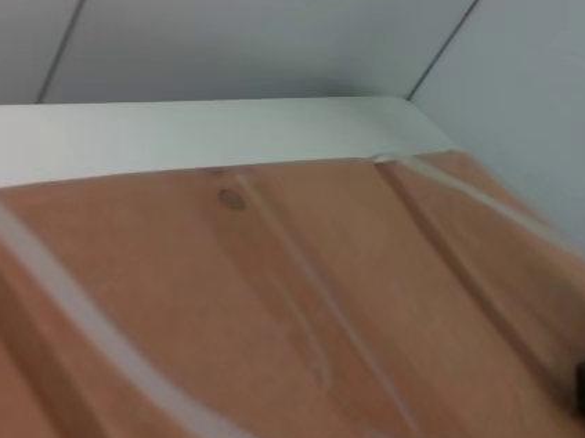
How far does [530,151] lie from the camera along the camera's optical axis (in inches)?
32.51

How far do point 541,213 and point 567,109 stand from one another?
104mm

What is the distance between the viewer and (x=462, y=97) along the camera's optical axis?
0.873 m

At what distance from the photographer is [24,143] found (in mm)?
545

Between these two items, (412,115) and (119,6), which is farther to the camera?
(412,115)

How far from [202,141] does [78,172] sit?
0.412 feet

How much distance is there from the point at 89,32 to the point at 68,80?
0.151 ft

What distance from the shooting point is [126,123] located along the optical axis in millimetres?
615

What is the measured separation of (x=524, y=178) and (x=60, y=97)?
44.9cm

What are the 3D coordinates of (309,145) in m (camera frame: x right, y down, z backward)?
(0.014, -0.063, -0.725)

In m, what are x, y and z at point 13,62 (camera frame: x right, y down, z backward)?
(-0.208, -0.117, -0.630)

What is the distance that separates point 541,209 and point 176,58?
1.250ft

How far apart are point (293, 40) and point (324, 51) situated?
0.142ft

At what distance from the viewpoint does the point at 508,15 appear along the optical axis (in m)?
0.826

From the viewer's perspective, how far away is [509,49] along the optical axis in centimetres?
82.9

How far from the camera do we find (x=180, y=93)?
74.5 centimetres

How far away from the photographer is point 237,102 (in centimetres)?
72.0

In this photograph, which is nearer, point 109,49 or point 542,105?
point 109,49

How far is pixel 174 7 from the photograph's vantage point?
67.1 cm

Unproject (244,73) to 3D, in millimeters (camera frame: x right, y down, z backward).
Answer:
(-44, -133, -766)

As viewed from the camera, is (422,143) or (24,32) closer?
(24,32)
